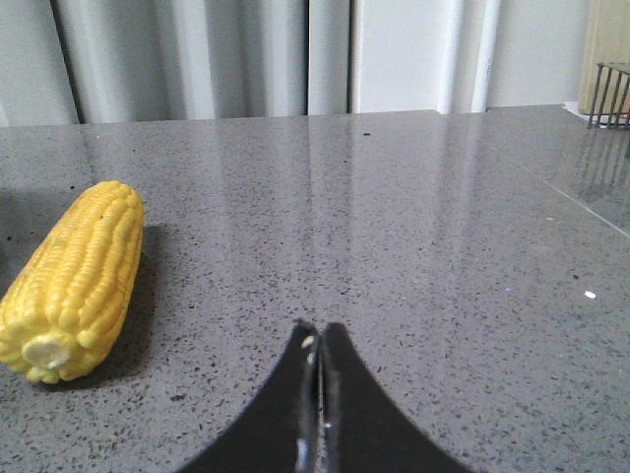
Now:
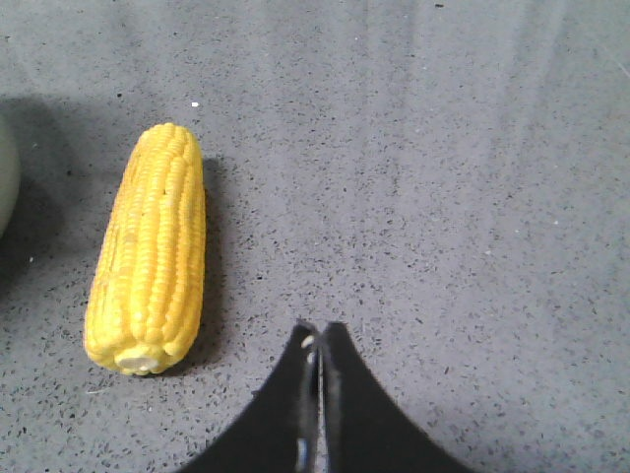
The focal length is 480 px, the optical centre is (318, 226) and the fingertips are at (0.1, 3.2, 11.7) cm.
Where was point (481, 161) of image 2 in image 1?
[406, 222]
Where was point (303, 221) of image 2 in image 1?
[240, 265]
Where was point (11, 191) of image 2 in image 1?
out of view
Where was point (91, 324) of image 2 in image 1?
[3, 309]
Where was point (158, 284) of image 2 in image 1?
[81, 274]
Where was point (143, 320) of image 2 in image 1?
[59, 300]
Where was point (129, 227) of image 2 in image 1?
[60, 236]
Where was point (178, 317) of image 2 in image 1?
[98, 305]
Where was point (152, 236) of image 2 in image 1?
[82, 242]
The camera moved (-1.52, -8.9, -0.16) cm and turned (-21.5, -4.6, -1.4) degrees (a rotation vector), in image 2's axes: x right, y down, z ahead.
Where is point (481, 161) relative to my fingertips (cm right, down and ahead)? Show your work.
Match in image 1: (406, 222)
Lens distortion: small
Without the rotation = (406, 222) rotated by (21.5, 4.6, 1.4) degrees = (458, 33)
Shift in y = 33 - 161 = -128 px
Pixels from centre = 33 - 226 = -193 px
Depth = (focal length * move down - pixels from centre * move ahead) / shift = (480 * (-8.9) - (-193) * (-0.16)) / (-128) = (-4272 - 30.88) / (-128) = -4302.88 / (-128) = 33.6 cm
Right of the camera = (x - centre x) * depth / focal length = (481 - 318) * 33.6 / 480 = 11.4 cm
Down from the camera = (y - centre y) * depth / focal length = (161 - 226) * 33.6 / 480 = -4.5 cm
Offset = (right, down, depth) - fingertips = (11.4, -4.5, 33.6) - (0.1, 3.2, 11.7) = (11.3, -7.7, 21.9) cm
Between the fingers? no
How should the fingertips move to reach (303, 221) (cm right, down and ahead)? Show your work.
Match in image 1: (240, 265)
Lens distortion: small
Without the rotation = (240, 265) rotated by (21.5, 4.6, 1.4) degrees = (278, 79)
Shift in y = 79 - 221 = -142 px
Pixels from centre = 79 - 226 = -147 px
Depth = (focal length * move down - pixels from centre * move ahead) / shift = (480 * (-8.9) - (-147) * (-0.16)) / (-142) = (-4272 - 23.52) / (-142) = -4295.52 / (-142) = 30.3 cm
Right of the camera = (x - centre x) * depth / focal length = (303 - 318) * 30.3 / 480 = -0.9 cm
Down from the camera = (y - centre y) * depth / focal length = (221 - 226) * 30.3 / 480 = -0.3 cm
Offset = (right, down, depth) - fingertips = (-0.9, -0.3, 30.3) - (0.1, 3.2, 11.7) = (-1.0, -3.5, 18.6) cm
Between the fingers? no
